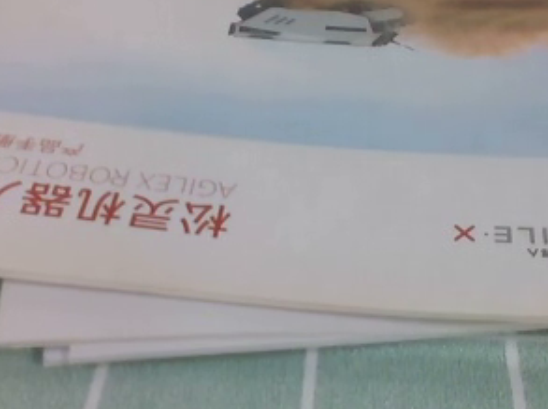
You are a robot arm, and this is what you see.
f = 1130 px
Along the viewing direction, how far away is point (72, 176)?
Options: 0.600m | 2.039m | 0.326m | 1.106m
0.326m
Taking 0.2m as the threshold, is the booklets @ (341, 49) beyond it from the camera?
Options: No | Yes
Yes
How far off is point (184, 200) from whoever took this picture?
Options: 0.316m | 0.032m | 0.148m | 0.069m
0.316m
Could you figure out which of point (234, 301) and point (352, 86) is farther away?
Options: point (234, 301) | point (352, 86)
point (352, 86)
